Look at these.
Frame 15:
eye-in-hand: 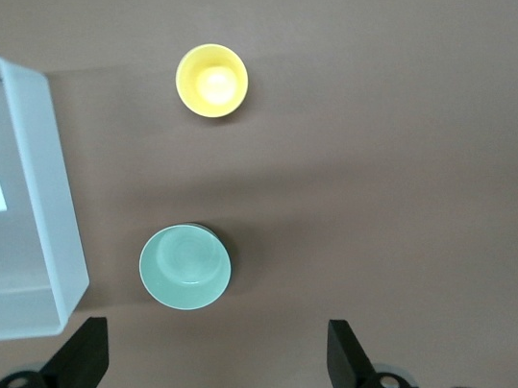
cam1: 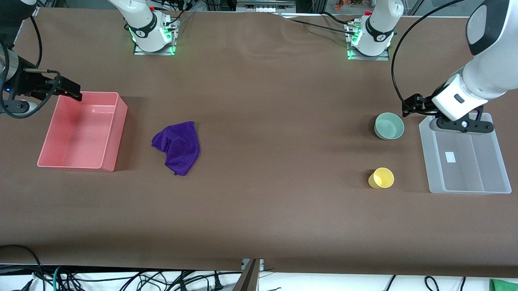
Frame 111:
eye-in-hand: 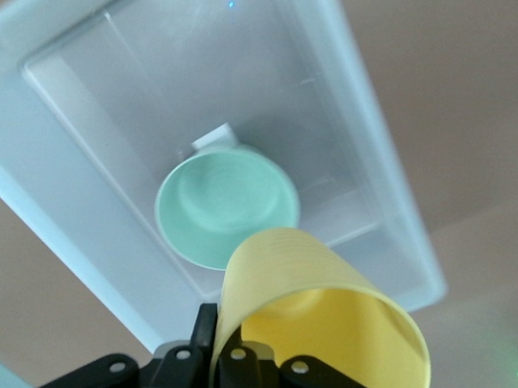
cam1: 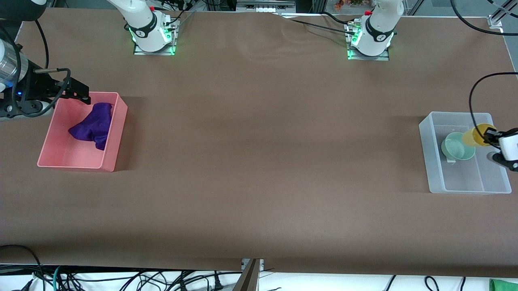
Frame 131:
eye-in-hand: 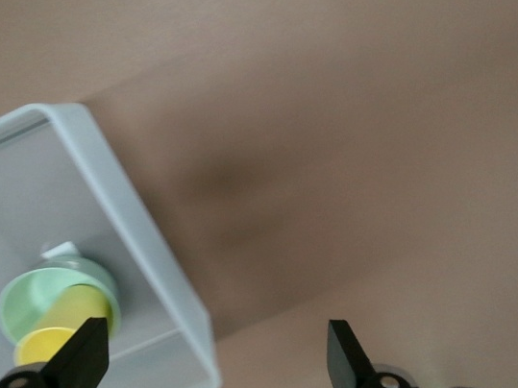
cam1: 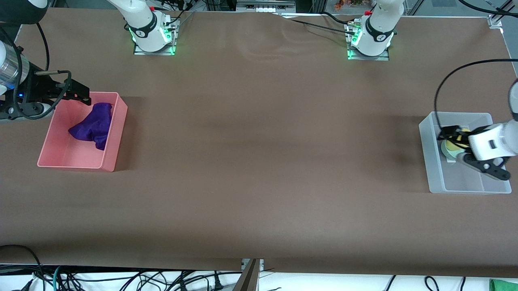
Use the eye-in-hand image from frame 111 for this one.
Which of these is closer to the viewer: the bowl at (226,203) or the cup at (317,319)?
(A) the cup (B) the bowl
A
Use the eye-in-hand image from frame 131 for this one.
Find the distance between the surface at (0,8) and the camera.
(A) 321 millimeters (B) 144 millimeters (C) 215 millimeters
A
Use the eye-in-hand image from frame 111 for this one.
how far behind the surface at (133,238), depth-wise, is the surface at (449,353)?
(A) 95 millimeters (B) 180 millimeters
A
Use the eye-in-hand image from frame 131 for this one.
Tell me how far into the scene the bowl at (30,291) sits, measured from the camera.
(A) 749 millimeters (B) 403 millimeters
B
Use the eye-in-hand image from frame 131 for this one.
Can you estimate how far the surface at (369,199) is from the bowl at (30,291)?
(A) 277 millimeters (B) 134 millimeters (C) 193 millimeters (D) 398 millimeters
D
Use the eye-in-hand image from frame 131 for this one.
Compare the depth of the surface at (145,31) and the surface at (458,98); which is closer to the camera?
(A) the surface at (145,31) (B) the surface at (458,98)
A
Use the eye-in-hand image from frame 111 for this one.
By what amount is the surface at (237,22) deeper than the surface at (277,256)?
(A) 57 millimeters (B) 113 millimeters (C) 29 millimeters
B
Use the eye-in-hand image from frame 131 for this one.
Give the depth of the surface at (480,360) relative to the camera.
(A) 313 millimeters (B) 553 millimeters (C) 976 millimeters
B
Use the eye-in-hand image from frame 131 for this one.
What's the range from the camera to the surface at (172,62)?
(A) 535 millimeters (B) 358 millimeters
B
